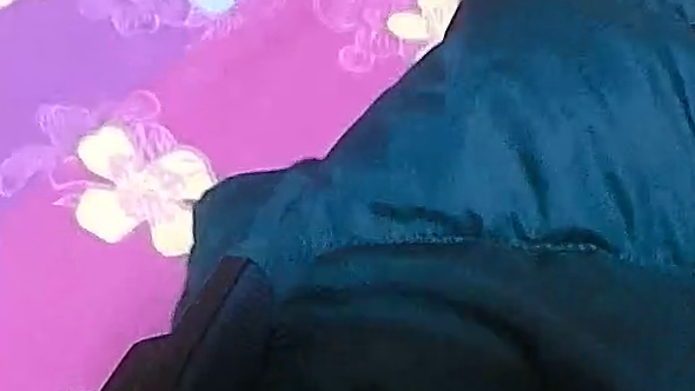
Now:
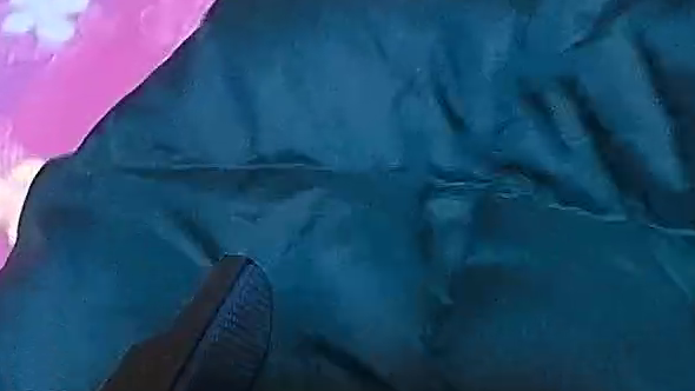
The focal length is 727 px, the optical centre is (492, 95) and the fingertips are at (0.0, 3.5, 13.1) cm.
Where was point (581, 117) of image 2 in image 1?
out of view
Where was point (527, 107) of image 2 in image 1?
out of view
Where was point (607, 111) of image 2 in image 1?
out of view
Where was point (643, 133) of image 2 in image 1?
out of view
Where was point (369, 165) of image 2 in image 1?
[664, 255]
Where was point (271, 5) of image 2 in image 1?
[550, 27]
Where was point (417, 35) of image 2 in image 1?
out of view
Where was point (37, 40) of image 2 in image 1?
[188, 5]
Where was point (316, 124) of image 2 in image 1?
[610, 198]
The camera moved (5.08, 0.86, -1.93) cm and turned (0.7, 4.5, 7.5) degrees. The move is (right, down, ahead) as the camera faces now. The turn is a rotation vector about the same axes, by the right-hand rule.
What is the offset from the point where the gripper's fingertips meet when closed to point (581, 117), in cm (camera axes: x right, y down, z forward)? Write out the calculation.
Match in image 1: out of view, so can't triangulate
Estimated depth ≈ 14.4 cm
Right of the camera = (x − centre x) × depth / focal length = (581 − 492) × 14.4 / 727 = 1.8 cm
Down from the camera = (y − centre y) × depth / focal length = (117 − 95) × 14.4 / 727 = 0.4 cm
Offset = (right, down, depth) − fingertips = (1.8, 0.4, 14.4) − (0.0, 3.5, 13.1) = (1.8, -3.1, 1.3) cm
Would closing now pinch that exact spot? no
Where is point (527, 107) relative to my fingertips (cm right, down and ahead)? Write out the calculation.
Match in image 1: out of view, so can't triangulate
Estimated depth ≈ 14.7 cm
Right of the camera = (x − centre x) × depth / focal length = (527 − 492) × 14.7 / 727 = 0.7 cm
Down from the camera = (y − centre y) × depth / focal length = (107 − 95) × 14.7 / 727 = 0.2 cm
Offset = (right, down, depth) − fingertips = (0.7, 0.2, 14.7) − (0.0, 3.5, 13.1) = (0.7, -3.3, 1.6) cm
Would closing now pinch that exact spot? no
